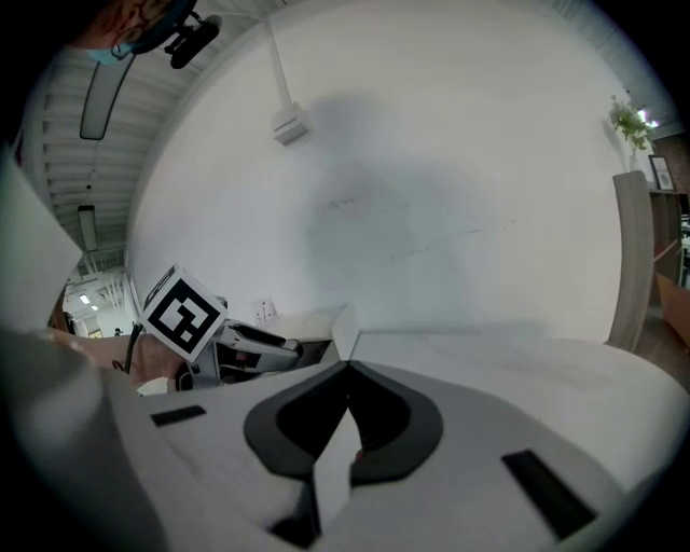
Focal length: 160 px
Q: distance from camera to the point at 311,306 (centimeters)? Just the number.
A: 42.9
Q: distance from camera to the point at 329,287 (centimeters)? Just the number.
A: 40.0
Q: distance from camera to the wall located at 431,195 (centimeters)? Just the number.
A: 29.0
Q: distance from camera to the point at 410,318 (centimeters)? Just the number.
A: 35.6
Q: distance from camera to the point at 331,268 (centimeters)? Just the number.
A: 38.8
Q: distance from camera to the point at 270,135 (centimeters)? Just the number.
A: 35.3
